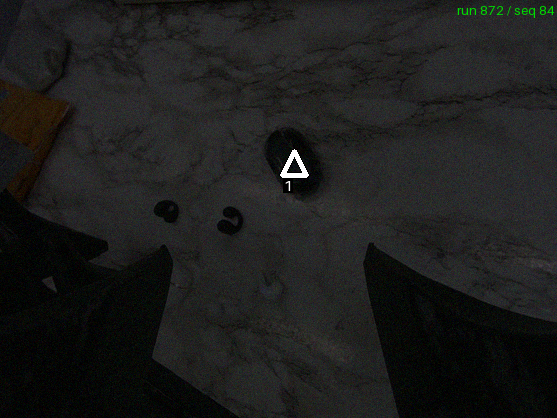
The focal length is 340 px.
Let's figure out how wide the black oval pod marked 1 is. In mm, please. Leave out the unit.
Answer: 38
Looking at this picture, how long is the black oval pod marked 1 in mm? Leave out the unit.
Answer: 66
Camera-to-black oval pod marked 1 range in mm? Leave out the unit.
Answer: 290
